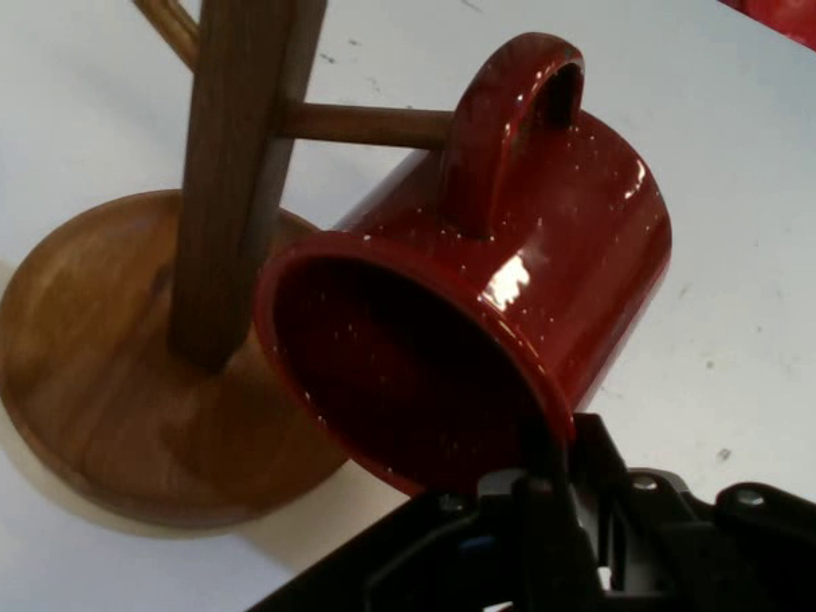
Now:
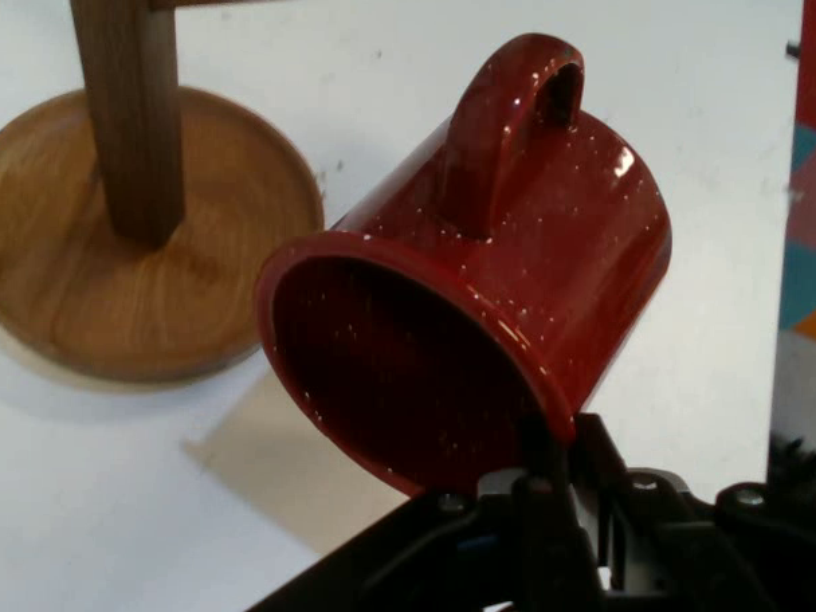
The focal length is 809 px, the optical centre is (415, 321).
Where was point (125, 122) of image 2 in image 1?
[215, 246]
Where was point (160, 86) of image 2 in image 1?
[262, 211]
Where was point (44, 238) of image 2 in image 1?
[91, 348]
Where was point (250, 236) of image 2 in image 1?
hidden
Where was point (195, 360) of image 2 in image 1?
[235, 512]
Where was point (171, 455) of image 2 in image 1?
out of view
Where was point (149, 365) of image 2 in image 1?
[183, 512]
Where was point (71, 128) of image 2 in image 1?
[140, 231]
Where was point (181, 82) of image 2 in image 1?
hidden
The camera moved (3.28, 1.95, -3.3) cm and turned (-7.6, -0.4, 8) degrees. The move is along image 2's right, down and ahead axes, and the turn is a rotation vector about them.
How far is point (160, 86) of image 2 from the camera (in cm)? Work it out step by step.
Same point in image 1: (262, 211)
Lens distortion: small
With the camera's turn undone = (262, 211) rotated by (7.6, 0.4, -8) degrees = (242, 122)
Parallax in x = 242 - 160 = 82 px
Pixels from centre = 242 - 415 = -173 px
Depth = (focal length * move right - pixels from centre * move ahead) / parallax = (809 * 3.28 - (-173) * (-3.3)) / 82 = (2653.52 - 570.9) / 82 = 2082.62 / 82 = 25.4 cm
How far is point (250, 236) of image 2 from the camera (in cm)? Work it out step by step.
Same point in image 1: hidden, so can't triangulate
Estimated depth ≈ 34.1 cm
